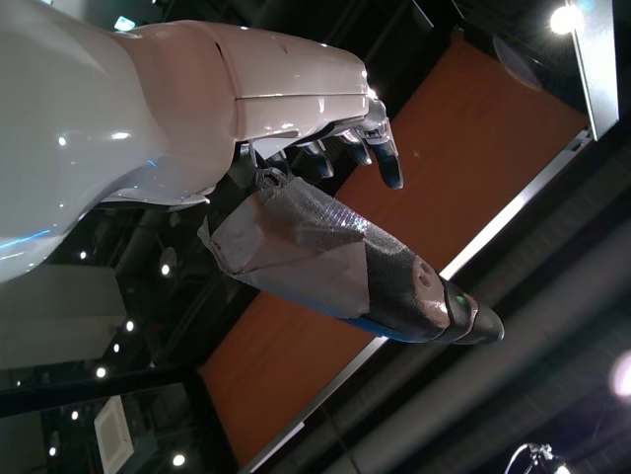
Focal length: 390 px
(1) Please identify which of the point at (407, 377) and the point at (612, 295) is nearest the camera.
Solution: the point at (612, 295)
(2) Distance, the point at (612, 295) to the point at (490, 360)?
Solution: about 0.85 meters
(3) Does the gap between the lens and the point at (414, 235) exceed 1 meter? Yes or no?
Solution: no
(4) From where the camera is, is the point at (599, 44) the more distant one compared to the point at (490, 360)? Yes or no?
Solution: no
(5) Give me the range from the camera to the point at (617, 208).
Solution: about 2.36 meters
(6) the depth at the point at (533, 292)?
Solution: about 2.58 meters
